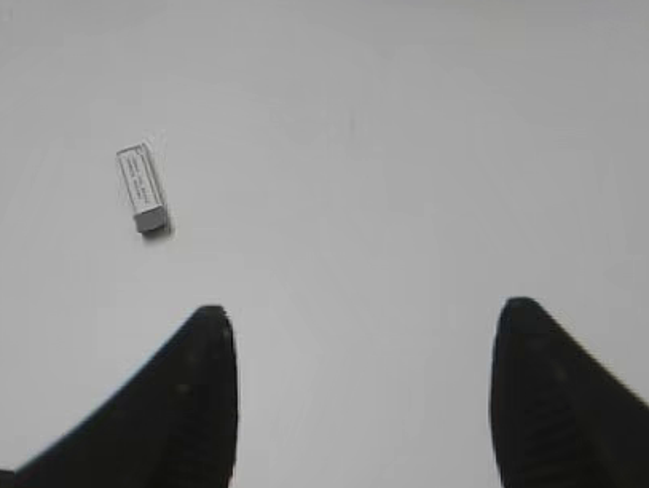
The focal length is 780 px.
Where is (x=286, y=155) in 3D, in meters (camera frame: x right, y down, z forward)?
(-0.020, -0.047, 0.411)

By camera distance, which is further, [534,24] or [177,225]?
[534,24]

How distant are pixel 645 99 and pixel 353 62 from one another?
0.16 meters

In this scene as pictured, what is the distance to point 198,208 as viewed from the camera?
39.7cm

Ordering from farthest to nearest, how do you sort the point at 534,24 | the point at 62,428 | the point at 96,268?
the point at 534,24 → the point at 96,268 → the point at 62,428

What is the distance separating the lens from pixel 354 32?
1.509ft

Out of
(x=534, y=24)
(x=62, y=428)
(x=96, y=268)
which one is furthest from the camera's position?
(x=534, y=24)

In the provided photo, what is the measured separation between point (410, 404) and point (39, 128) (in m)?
0.26

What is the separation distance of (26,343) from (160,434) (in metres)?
0.30

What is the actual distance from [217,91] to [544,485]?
374 mm

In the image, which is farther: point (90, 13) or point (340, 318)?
point (90, 13)

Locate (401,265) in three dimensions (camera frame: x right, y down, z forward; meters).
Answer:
(0.036, 0.010, 0.368)

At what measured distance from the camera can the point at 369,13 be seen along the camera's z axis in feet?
1.53

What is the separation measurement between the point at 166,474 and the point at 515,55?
1.303 feet

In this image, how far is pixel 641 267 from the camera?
0.36 m

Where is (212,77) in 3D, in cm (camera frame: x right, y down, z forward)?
(-6.4, -9.5, 44.8)

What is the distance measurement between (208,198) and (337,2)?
0.16 metres

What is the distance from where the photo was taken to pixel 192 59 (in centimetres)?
45.8

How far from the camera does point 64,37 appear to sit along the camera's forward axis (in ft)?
1.56

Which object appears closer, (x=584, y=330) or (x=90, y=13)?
(x=584, y=330)

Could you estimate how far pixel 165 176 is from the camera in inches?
16.18

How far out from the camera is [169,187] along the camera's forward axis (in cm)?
40.7

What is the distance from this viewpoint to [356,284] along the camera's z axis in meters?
0.36
